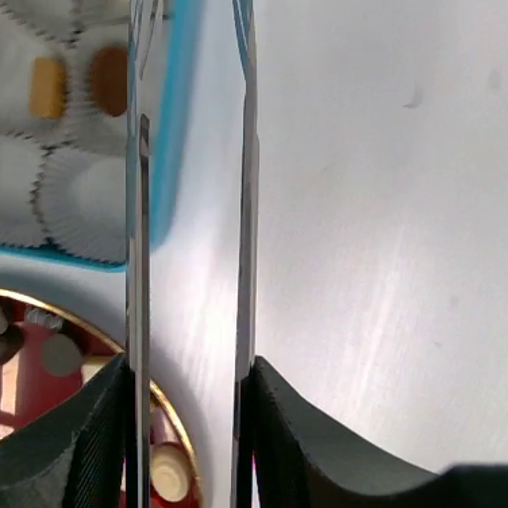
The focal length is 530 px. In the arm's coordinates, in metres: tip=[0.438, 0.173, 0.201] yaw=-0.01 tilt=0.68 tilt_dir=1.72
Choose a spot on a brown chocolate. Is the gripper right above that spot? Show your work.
Brown chocolate: pixel (108, 72)
Spot straight below the gripper: (232, 270)
Gap right in the image ~ -0.069 m
Gap up in the image ~ 0.112 m
Image right, in the arm's axes = (cos(yaw), sin(yaw)) = (cos(-0.01), sin(-0.01)) = (1.000, -0.010)
Image up, in the arm's axes = (-sin(yaw), cos(yaw)) = (0.010, 1.000)
Move = gap right * image right + gap up * image up = -0.069 * (1.000, -0.010) + 0.112 * (0.010, 1.000) = (-0.068, 0.113) m
Target = tip + move = (0.438, 0.173) + (-0.068, 0.113) = (0.370, 0.286) m
Length of the move = sqrt((-0.068)**2 + 0.113**2) = 0.132 m
Lined up (within 0.02 m)? 0.132 >= 0.02, so no
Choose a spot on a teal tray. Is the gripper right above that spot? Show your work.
Teal tray: pixel (180, 61)
Spot straight below the gripper: (232, 270)
Gap right in the image ~ -0.031 m
Gap up in the image ~ 0.120 m
Image right, in the arm's axes = (cos(yaw), sin(yaw)) = (cos(-0.01), sin(-0.01)) = (1.000, -0.010)
Image up, in the arm's axes = (-sin(yaw), cos(yaw)) = (0.010, 1.000)
Move = gap right * image right + gap up * image up = -0.031 * (1.000, -0.010) + 0.120 * (0.010, 1.000) = (-0.030, 0.120) m
Target = tip + move = (0.438, 0.173) + (-0.030, 0.120) = (0.408, 0.293) m
Length of the move = sqrt((-0.030)**2 + 0.120**2) = 0.124 m
Lined up (within 0.02 m)? 0.124 >= 0.02, so no
